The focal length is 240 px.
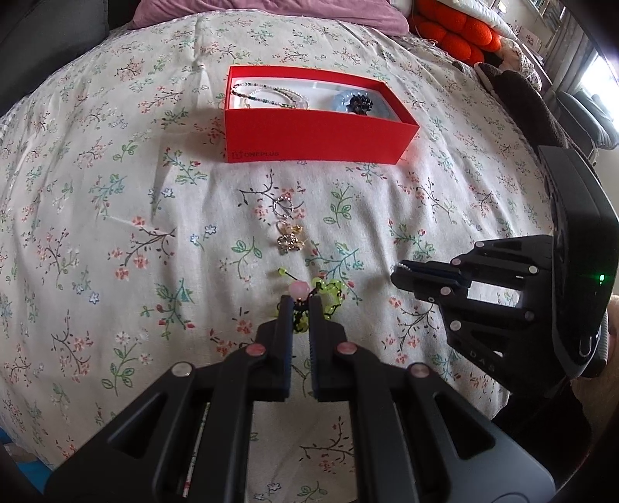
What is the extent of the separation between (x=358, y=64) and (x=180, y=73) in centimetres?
29.4

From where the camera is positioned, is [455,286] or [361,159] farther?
[361,159]

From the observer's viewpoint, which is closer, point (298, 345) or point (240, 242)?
point (298, 345)

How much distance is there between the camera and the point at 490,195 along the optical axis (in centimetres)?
24.2

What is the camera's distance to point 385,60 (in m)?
0.344

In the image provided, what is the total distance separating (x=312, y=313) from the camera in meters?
0.104

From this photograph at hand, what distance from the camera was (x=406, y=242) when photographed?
19.5 cm

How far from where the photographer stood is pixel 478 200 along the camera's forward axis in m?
0.244

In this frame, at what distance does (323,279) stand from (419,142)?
0.227 meters

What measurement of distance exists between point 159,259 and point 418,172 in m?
0.258

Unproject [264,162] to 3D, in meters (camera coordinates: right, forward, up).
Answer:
(-0.031, 0.203, 0.073)

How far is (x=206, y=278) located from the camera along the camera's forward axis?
0.501ft

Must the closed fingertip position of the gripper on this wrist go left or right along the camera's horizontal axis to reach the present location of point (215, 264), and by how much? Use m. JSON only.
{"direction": "left", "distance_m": 0.058}

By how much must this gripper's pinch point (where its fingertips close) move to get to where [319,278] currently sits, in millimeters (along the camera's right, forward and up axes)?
(14, 37, 10)

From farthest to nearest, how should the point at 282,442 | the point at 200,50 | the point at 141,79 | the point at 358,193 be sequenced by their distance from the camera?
1. the point at 200,50
2. the point at 141,79
3. the point at 358,193
4. the point at 282,442

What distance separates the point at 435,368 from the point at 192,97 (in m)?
0.362

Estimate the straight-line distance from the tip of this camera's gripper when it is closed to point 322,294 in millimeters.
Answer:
17

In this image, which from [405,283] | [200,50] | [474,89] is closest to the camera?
[405,283]

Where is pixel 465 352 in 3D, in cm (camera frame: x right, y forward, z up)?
(9.2, 9.8, -6.0)

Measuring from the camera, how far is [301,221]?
0.617 ft

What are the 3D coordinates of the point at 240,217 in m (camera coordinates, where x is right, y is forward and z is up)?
(-0.045, 0.179, 0.020)

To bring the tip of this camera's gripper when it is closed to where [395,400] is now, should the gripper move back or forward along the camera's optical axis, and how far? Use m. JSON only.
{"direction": "back", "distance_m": 0.067}

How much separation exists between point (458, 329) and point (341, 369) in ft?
0.271

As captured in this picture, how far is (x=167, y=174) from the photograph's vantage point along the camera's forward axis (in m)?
0.171

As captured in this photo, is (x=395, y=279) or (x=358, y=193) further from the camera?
(x=358, y=193)

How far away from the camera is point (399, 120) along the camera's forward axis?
20.9 cm

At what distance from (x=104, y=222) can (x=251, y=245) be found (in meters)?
0.130
